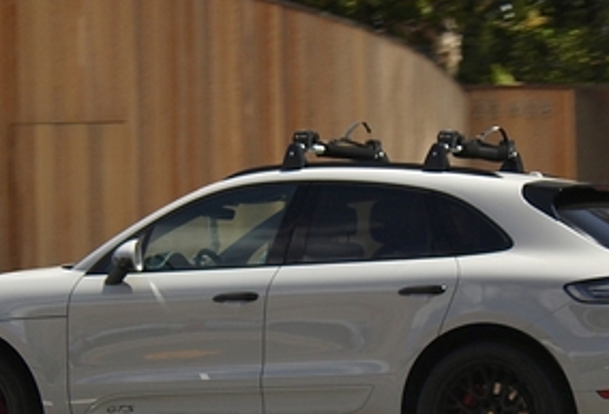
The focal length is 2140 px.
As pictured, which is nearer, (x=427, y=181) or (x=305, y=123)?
(x=427, y=181)

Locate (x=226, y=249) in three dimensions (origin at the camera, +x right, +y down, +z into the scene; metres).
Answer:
(-0.41, 0.22, 11.07)

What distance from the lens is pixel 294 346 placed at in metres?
10.7

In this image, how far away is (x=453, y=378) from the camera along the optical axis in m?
10.4

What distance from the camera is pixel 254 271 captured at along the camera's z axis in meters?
10.9

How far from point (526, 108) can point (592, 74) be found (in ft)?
12.6

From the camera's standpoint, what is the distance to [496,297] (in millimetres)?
10322

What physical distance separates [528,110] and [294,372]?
7636 millimetres

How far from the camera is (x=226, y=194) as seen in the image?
11.2 metres

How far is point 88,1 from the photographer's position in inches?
632

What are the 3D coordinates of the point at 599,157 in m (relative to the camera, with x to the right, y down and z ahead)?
(2.46, -0.41, 17.87)

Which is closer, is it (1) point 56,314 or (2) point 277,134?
(1) point 56,314

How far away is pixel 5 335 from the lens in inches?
441

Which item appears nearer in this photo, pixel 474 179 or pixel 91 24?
pixel 474 179

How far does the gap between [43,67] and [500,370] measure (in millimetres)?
6605

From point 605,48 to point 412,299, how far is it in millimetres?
11709

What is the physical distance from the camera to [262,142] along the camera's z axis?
16.0m

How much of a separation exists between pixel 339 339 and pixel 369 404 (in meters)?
0.35

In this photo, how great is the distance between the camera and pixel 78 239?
15.8 metres

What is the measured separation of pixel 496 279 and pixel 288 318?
1.09 meters

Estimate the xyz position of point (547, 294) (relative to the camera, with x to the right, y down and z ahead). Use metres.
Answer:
(1.16, 0.42, 10.25)
